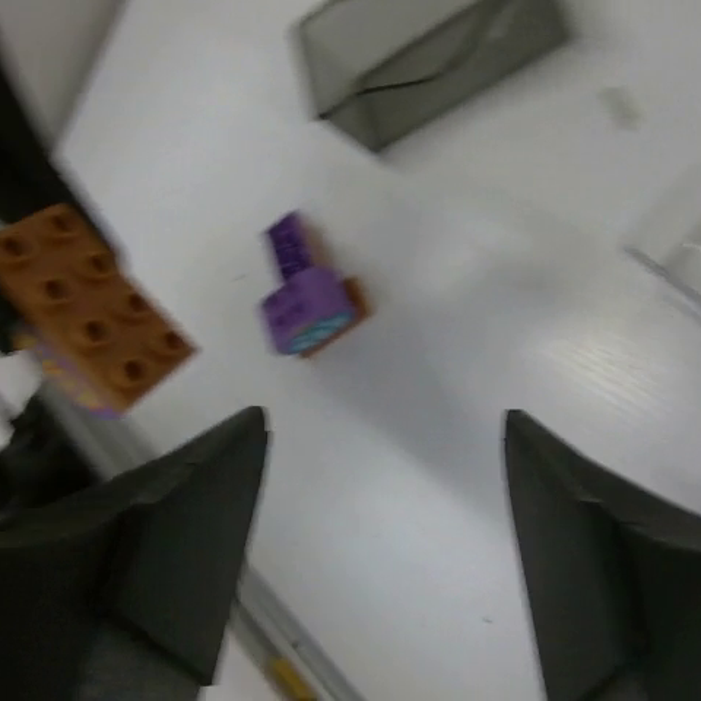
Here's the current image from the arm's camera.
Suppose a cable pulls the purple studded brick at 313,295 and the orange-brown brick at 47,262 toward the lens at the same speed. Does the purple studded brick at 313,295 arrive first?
no
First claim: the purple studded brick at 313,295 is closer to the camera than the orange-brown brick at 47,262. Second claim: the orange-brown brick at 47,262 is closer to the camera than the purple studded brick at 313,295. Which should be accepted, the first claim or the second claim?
the second claim
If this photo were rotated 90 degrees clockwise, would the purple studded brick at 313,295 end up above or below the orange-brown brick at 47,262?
below
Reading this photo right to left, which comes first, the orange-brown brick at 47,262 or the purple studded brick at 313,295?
the purple studded brick
